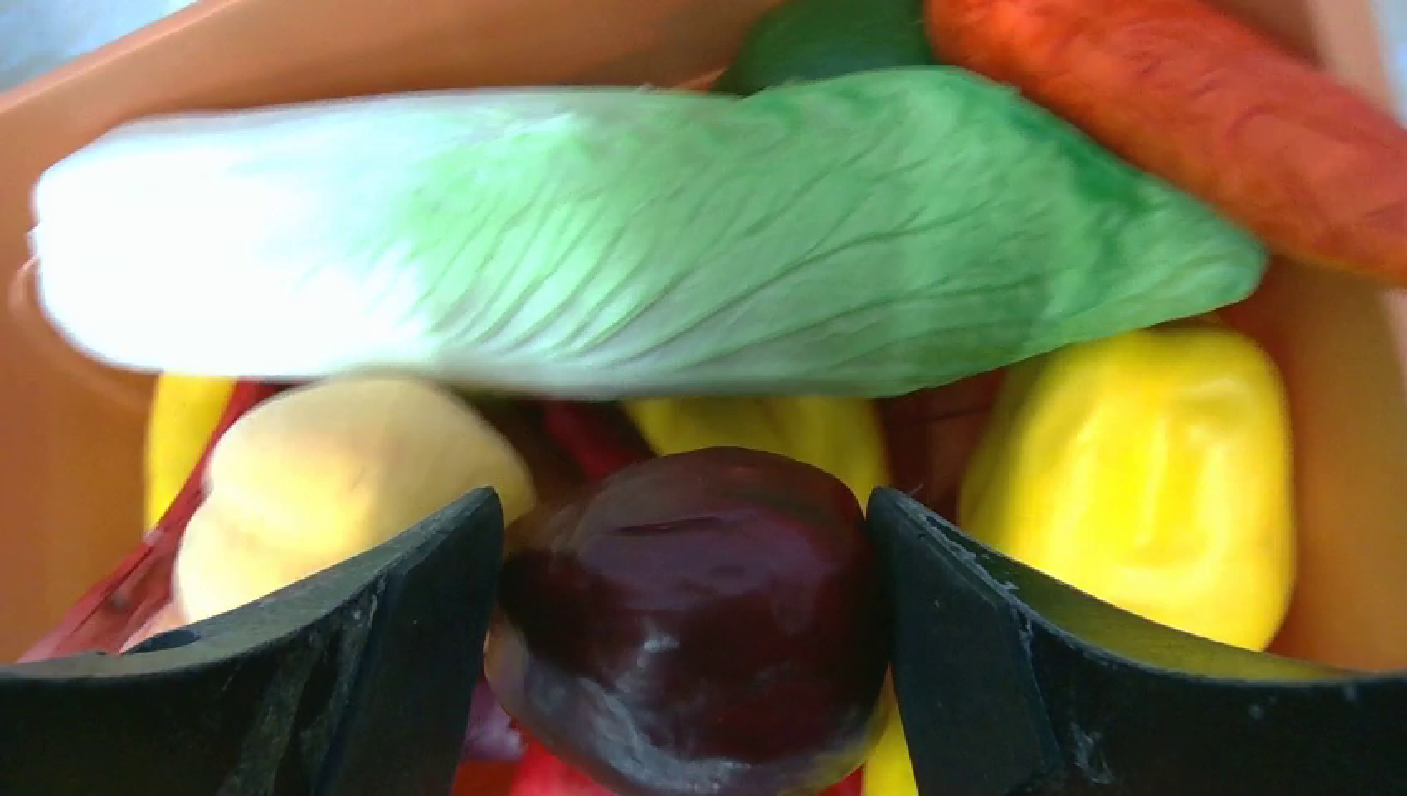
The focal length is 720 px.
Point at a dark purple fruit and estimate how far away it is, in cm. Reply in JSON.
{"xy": [699, 612], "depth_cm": 11.1}
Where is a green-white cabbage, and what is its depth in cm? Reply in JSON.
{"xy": [666, 231], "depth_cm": 15.4}
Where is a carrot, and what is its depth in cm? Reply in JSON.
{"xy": [1195, 116], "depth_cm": 13.2}
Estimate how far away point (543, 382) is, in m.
0.173
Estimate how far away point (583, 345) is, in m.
0.165
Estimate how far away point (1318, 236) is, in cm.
12.5
